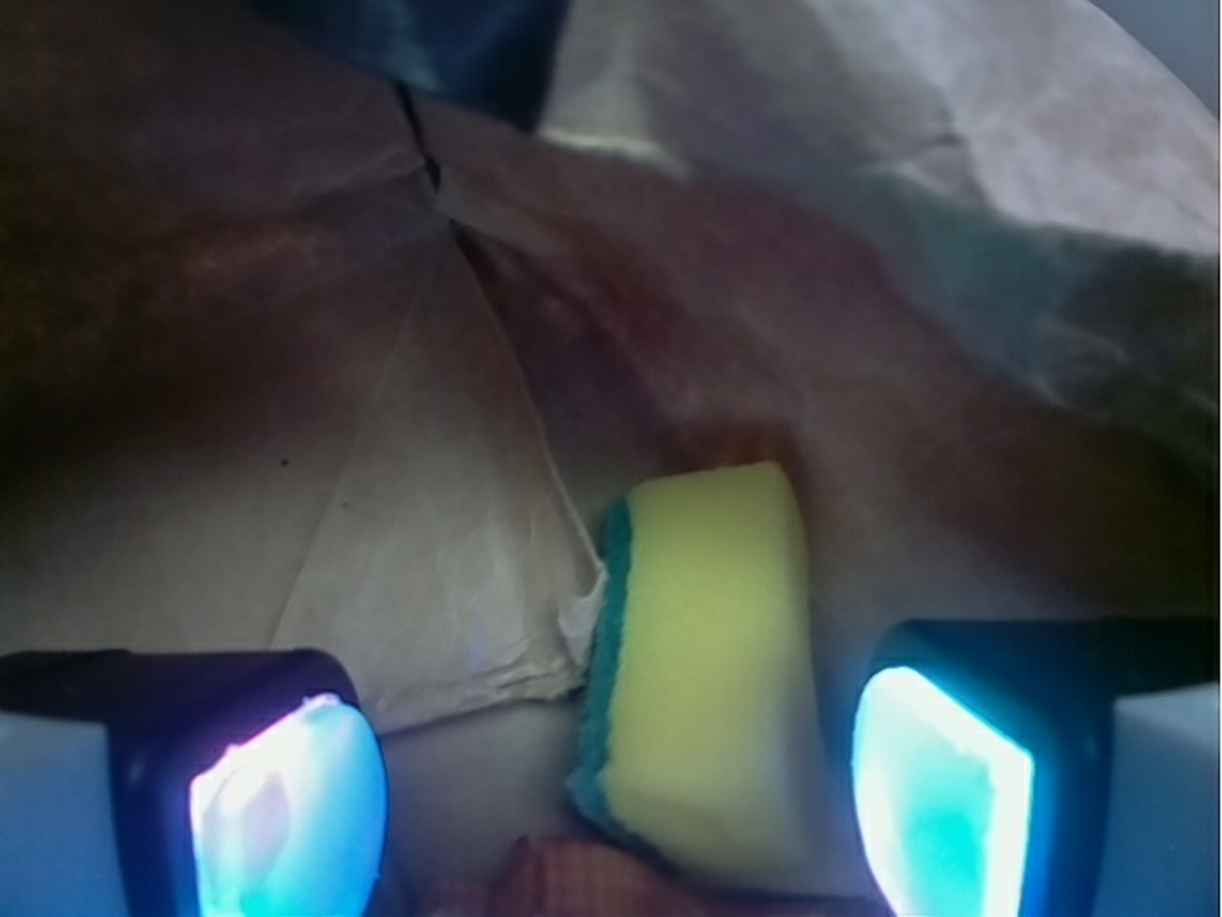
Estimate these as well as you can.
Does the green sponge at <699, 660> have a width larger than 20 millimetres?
Yes
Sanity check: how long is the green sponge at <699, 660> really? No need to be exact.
58 millimetres
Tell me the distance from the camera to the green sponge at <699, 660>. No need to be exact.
85 millimetres
